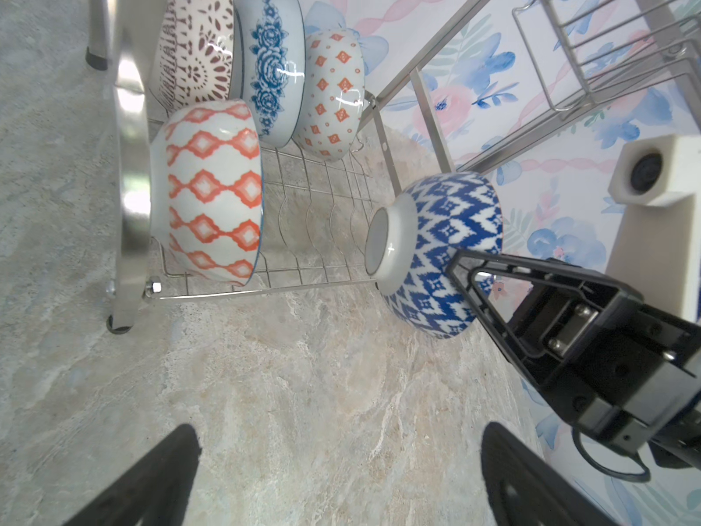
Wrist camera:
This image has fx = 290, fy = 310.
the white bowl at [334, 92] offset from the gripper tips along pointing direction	24.0cm
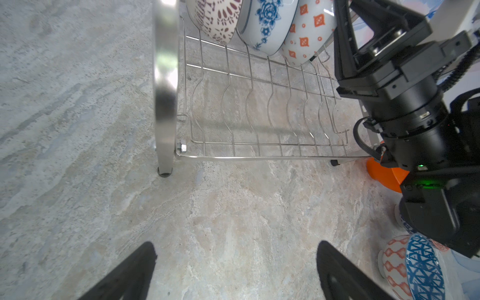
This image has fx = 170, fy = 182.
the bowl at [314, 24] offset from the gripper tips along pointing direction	16.0cm
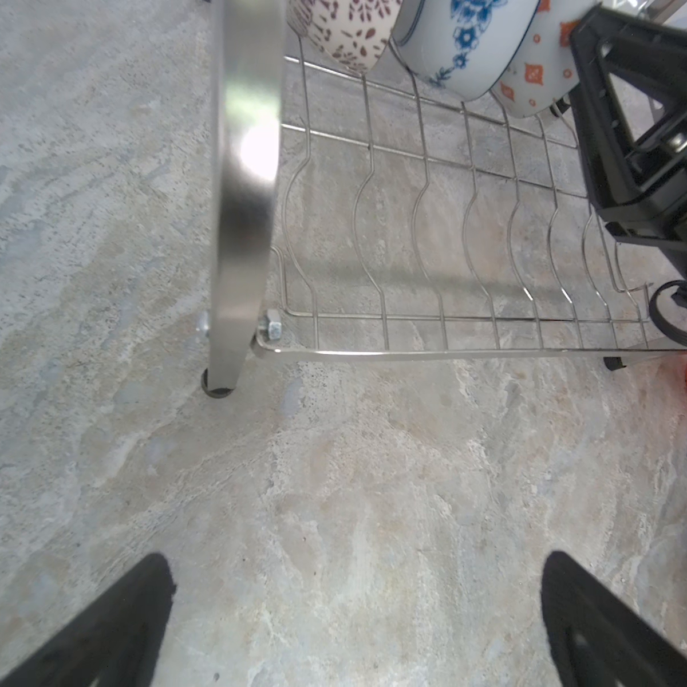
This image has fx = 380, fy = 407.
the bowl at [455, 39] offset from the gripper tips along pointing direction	15.4cm
